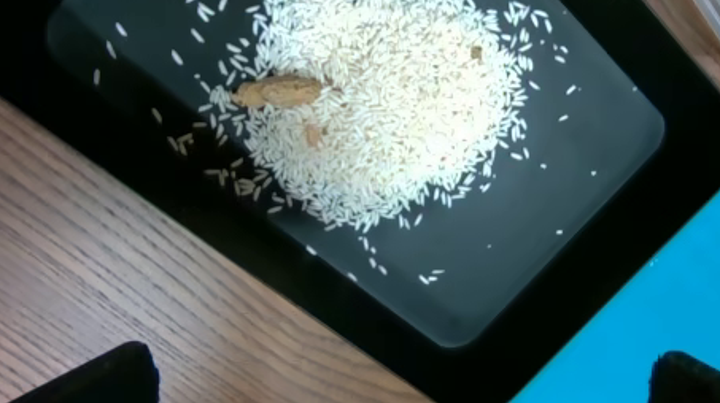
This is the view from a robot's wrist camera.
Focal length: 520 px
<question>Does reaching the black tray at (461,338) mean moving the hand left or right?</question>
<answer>The answer is right.</answer>
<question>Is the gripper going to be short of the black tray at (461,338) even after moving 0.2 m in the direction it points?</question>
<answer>No</answer>
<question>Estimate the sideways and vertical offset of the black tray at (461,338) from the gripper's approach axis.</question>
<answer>The gripper should go 0.031 m right and 0.122 m down.</answer>
